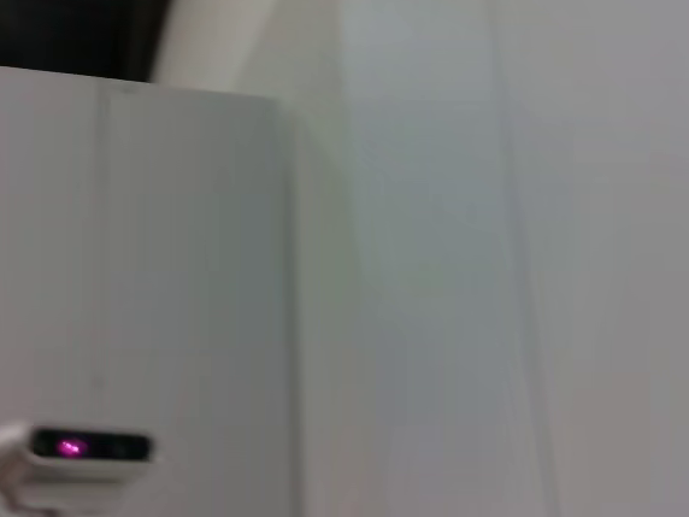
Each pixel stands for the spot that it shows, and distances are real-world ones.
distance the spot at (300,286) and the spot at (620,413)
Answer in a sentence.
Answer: Going straight from the spot at (300,286) to the spot at (620,413) covers 76.9 cm.
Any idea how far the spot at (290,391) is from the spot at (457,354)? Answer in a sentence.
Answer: Measured point to point, the spot at (290,391) and the spot at (457,354) are 52.0 cm apart.
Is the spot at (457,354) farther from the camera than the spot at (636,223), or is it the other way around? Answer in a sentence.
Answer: Between the spot at (457,354) and the spot at (636,223), the more distant from the lens is the spot at (457,354).
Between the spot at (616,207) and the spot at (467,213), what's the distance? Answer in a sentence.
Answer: The vector from the spot at (616,207) to the spot at (467,213) has a length of 21.9 cm.
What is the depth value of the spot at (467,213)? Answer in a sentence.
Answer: The distance between the lens and the spot at (467,213) is 79.0 cm.
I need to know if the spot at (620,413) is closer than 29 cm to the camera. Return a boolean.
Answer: false
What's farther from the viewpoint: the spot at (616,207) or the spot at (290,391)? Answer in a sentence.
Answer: Of the spot at (616,207) and the spot at (290,391), the one with the larger depth is the spot at (290,391).
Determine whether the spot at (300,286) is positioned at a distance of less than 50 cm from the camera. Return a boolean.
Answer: false
